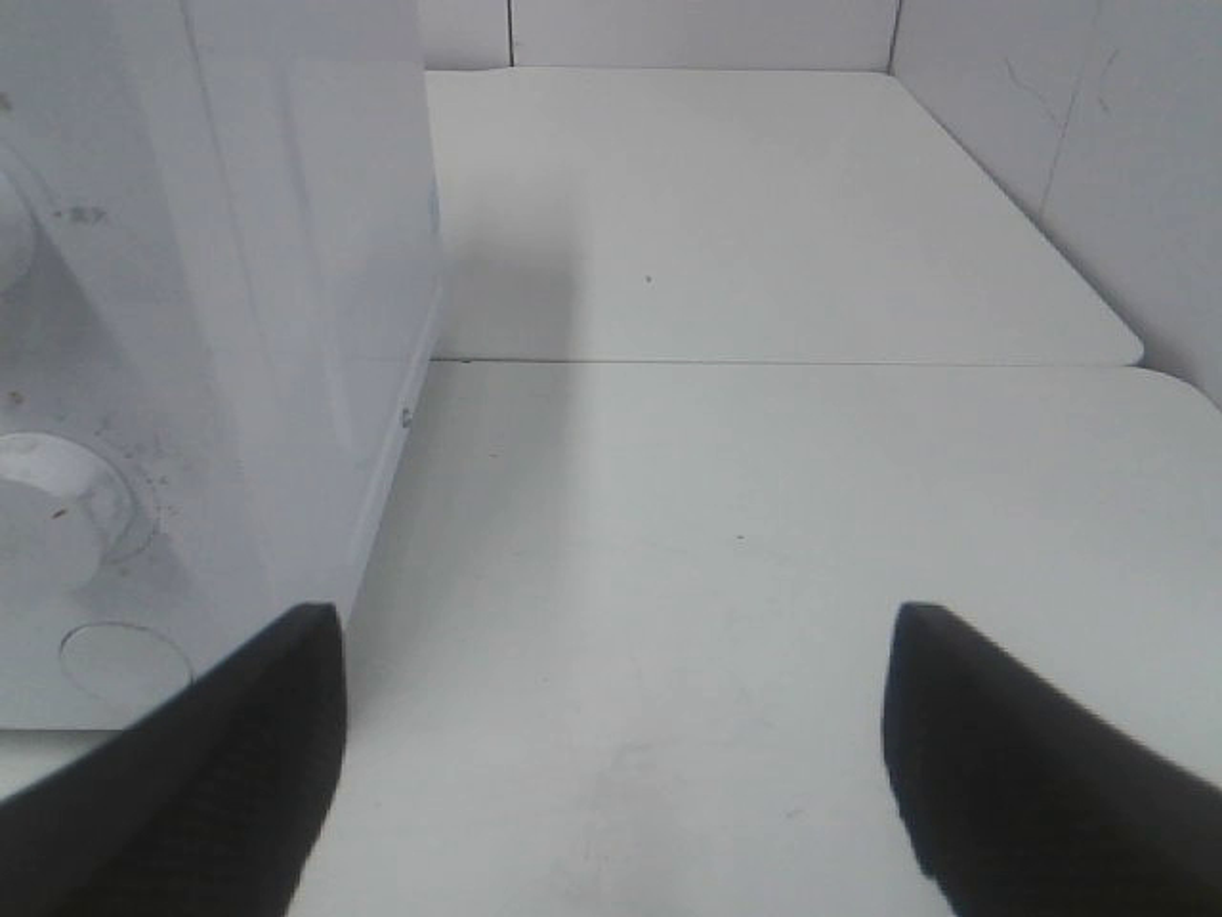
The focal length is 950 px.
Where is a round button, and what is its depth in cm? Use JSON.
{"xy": [65, 505], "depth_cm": 21.7}
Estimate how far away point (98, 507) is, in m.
0.224
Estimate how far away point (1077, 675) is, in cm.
33.8
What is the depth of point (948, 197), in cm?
73.4
